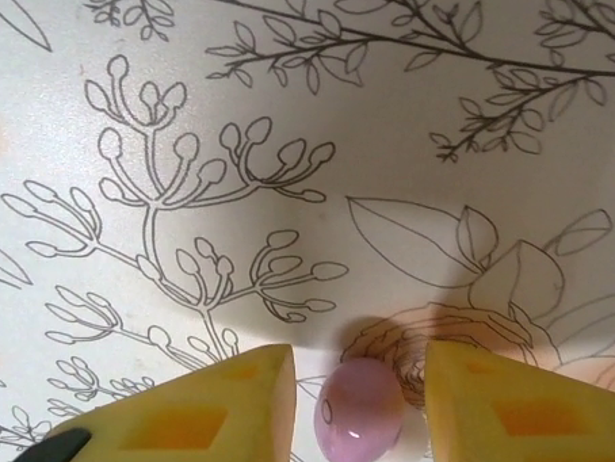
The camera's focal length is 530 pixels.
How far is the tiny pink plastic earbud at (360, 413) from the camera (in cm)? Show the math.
Physical span ≈ 1.6 cm
Edge pixels: (314, 413), (403, 413)
Apparent span = 403 - 314 = 89 px
Distance from the camera = focal length × physical span / apparent span = 530 × 1.6 / 89 = 9.5 cm
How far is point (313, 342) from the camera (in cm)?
9.8
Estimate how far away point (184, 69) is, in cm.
7.0
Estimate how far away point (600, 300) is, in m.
0.088
